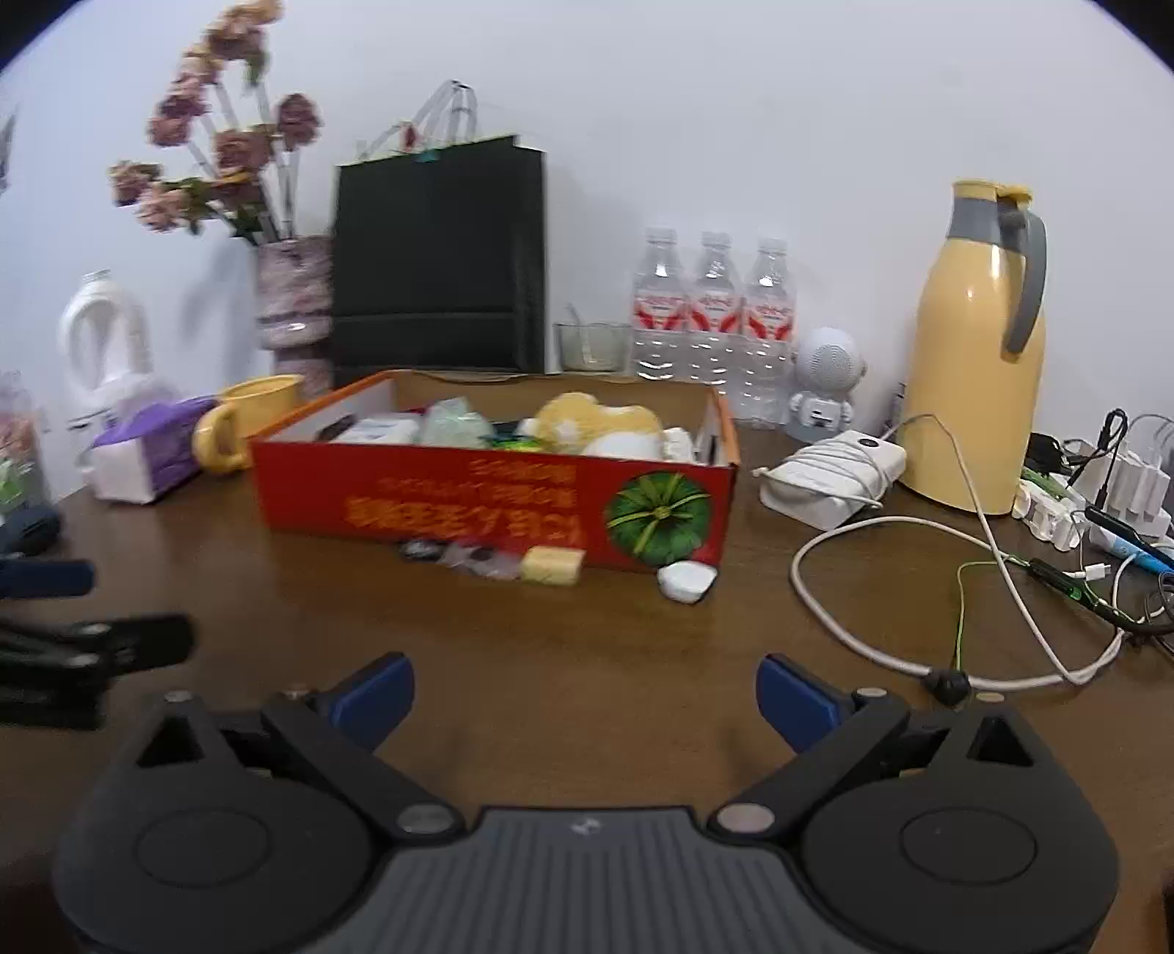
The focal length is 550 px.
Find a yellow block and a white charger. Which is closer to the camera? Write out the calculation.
Yellow block: at (551, 565), depth ≈ 30.8 cm
White charger: at (837, 470), depth ≈ 39.8 cm
Comparison: 30.8 < 39.8
Closer: yellow block
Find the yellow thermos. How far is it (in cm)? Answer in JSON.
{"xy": [976, 352], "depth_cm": 36.7}
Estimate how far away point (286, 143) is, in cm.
44.4
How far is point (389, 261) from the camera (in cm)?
55.0
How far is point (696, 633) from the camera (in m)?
0.274
